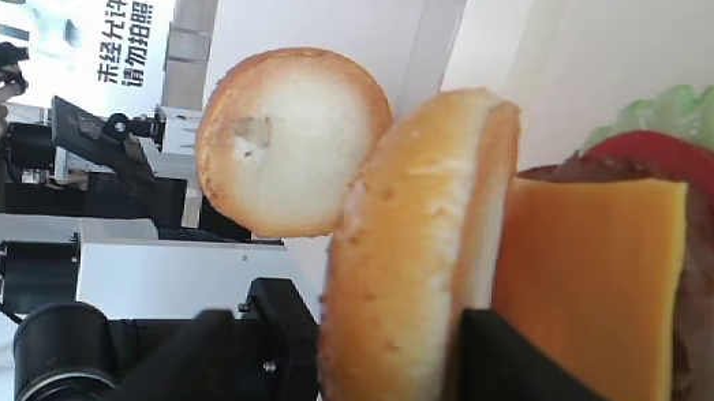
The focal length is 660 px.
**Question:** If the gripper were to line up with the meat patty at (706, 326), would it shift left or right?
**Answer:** Pretty sure it's right.

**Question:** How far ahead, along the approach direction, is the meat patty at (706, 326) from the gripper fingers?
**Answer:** 7 mm in the pointing direction.

